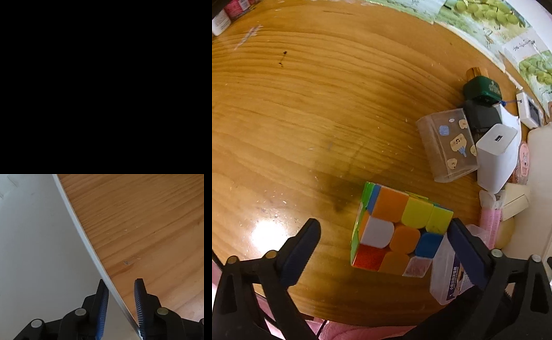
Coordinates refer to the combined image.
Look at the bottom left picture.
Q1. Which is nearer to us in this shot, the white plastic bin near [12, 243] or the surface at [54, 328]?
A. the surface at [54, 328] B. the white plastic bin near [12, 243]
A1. A

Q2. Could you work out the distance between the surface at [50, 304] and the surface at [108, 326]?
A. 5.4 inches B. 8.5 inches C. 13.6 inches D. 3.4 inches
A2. D

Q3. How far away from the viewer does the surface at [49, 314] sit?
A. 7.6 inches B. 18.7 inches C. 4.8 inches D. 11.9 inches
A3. A

